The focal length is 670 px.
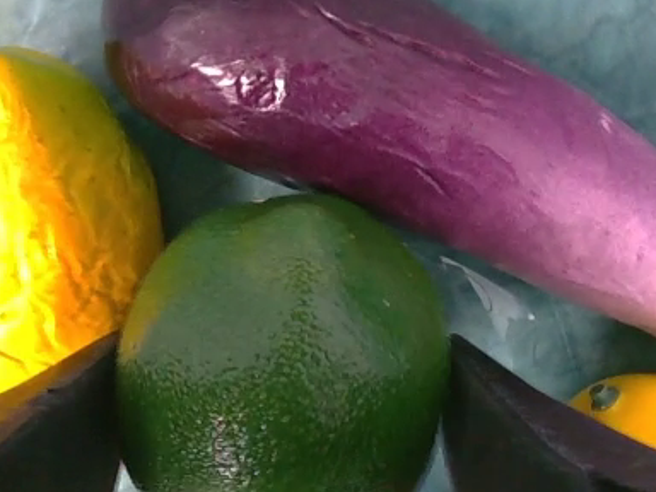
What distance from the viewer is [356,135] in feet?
0.391

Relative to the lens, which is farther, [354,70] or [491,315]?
[491,315]

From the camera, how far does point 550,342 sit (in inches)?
6.84

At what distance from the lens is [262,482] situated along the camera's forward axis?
0.342 feet

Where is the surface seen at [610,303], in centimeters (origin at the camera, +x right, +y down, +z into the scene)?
(5.5, 1.1, 13.1)

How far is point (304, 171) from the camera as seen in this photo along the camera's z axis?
0.416 ft

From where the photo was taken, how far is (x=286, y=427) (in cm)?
10.4

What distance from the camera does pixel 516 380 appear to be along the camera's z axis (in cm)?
11.3

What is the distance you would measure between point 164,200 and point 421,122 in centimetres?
8.9

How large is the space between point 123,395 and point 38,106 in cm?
5.8

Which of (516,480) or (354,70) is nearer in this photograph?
(516,480)

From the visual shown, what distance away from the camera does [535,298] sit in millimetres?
170

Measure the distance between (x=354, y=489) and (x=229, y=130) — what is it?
67 mm

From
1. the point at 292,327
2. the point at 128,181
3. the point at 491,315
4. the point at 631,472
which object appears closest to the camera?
the point at 631,472

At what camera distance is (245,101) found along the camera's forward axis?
4.71 inches

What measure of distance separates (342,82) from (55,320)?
7.3 cm

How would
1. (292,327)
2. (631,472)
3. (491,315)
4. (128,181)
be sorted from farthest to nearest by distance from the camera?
1. (491,315)
2. (128,181)
3. (292,327)
4. (631,472)

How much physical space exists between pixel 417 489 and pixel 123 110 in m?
0.119

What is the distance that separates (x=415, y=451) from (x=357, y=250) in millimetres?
37

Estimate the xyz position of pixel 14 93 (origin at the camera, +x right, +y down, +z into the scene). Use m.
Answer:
(-0.060, -0.029, 0.126)

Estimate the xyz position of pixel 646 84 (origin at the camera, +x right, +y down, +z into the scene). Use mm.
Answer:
(69, -35, 148)

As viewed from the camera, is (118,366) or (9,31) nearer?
(118,366)

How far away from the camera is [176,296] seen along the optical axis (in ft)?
0.370
